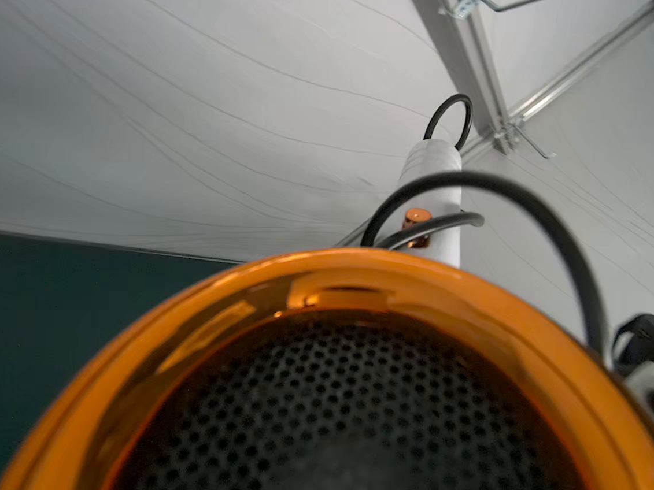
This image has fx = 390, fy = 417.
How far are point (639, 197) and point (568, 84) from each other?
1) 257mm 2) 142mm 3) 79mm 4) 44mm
1
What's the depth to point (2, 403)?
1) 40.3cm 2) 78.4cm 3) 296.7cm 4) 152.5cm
1
